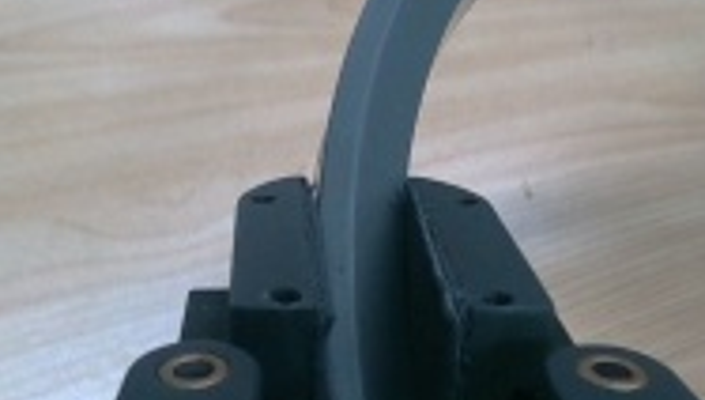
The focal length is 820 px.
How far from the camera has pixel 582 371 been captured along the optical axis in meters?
0.077

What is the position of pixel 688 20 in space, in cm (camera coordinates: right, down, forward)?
(13.6, -7.2, 34.9)

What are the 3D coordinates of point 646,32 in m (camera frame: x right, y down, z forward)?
(0.116, -0.066, 0.338)

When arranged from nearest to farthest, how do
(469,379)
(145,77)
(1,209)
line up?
(469,379)
(1,209)
(145,77)

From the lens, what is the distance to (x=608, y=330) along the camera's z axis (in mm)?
263

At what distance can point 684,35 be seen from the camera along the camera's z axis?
34.4 cm

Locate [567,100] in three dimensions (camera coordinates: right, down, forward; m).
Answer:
(0.078, -0.036, 0.307)

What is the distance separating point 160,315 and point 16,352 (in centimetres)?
3.9

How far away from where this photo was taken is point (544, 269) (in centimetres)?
26.7

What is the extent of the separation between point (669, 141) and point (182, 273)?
18.9 centimetres

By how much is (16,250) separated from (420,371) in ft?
0.524

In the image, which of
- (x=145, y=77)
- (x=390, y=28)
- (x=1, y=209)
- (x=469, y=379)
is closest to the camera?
(x=469, y=379)

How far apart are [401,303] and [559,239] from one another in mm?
184

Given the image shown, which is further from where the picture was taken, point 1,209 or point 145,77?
point 145,77

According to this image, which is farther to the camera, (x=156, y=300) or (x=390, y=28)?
(x=156, y=300)

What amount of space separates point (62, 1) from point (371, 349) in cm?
20.7

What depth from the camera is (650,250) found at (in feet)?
0.931

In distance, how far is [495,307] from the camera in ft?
0.265

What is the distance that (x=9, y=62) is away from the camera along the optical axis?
0.806 ft

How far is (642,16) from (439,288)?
28.8cm

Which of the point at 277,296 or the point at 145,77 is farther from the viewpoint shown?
the point at 145,77

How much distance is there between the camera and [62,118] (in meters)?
0.242

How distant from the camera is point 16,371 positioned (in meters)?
0.203
